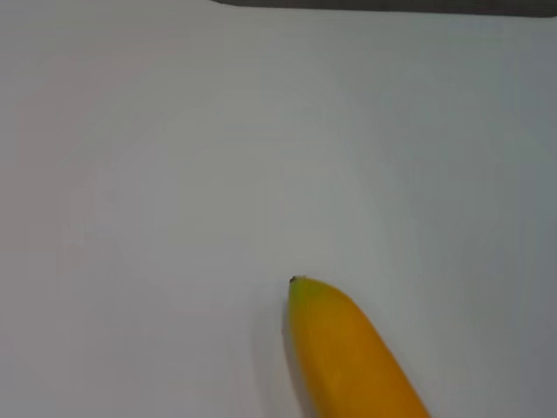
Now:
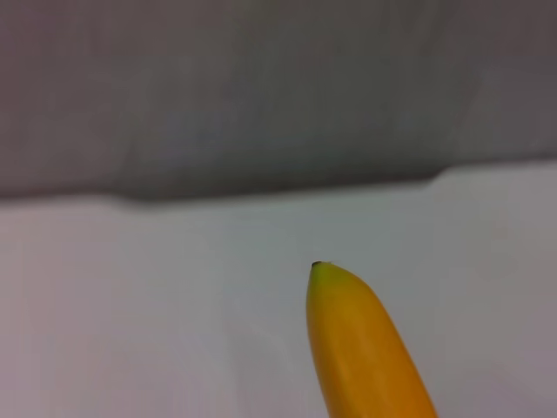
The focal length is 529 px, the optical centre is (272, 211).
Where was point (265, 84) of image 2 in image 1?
out of view
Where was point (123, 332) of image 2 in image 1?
[231, 98]
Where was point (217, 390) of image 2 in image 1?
[334, 165]
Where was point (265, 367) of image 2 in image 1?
[386, 152]
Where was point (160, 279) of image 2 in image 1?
[270, 54]
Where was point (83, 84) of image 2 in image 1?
out of view
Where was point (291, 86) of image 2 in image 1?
out of view
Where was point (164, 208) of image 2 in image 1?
out of view
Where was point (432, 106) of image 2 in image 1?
out of view
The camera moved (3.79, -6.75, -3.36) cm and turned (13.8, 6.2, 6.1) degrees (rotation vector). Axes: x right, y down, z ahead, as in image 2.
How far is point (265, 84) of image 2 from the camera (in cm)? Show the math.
In image 1: out of view, so can't triangulate
Depth by eye ≈ 45.4 cm
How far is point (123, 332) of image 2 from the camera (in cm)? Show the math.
In image 1: (231, 98)
Lens distortion: small
Corrected for the turn = (231, 98) rotated by (-13.8, -6.2, -6.1) degrees = (169, 234)
Parallax in y = 234 - 332 = -98 px
Pixels from centre = 234 - 211 = 23 px
Depth = (focal length * move down - pixels from centre * move ahead) / parallax = (529 * (-6.75) - 23 * (-3.36)) / (-98) = (-3570.75 - (-77.28)) / (-98) = -3493.47 / (-98) = 35.6 cm
